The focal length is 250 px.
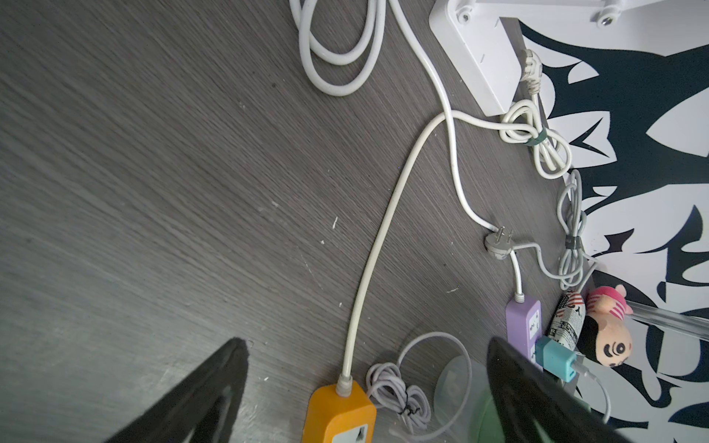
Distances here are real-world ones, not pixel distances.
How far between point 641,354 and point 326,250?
99.3 cm

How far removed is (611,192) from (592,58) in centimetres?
28.8

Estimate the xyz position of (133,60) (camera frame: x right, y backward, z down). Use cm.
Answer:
(-11.8, -12.8, -7.4)

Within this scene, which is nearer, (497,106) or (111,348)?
(111,348)

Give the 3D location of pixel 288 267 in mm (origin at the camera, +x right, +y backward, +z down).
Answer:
(-54, -184, 38)

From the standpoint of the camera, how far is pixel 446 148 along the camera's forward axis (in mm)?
275

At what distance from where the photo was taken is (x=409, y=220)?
25.3 cm

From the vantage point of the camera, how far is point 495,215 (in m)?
0.345

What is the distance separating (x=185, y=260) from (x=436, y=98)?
0.255 meters

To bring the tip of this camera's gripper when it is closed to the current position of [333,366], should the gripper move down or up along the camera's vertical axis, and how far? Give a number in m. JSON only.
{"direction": "down", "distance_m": 0.074}

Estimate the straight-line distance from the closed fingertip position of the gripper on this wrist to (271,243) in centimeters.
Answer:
10.7

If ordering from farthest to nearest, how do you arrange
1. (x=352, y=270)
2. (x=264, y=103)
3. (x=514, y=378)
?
(x=352, y=270) → (x=264, y=103) → (x=514, y=378)

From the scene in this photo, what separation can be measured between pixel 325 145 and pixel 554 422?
0.180 m

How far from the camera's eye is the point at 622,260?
63.5cm

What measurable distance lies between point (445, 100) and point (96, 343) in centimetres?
29.6

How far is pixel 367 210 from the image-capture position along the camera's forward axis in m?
0.221

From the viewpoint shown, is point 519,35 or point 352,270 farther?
point 519,35

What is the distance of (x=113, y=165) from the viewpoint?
0.413 feet

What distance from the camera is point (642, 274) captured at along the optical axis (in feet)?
2.082

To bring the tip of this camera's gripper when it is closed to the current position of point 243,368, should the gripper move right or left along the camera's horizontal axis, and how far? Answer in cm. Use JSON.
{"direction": "left", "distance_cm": 4.5}

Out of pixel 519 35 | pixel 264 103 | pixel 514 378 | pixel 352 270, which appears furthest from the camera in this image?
pixel 519 35

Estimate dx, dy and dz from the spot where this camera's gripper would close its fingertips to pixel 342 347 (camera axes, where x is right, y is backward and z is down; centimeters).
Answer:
(-1.7, -12.3, 6.1)

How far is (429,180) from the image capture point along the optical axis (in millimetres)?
264

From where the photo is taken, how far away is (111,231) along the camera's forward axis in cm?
12.7

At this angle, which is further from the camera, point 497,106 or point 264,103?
point 497,106

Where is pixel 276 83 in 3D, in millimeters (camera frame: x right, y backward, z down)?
(-58, -168, -82)

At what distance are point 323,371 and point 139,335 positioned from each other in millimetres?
132
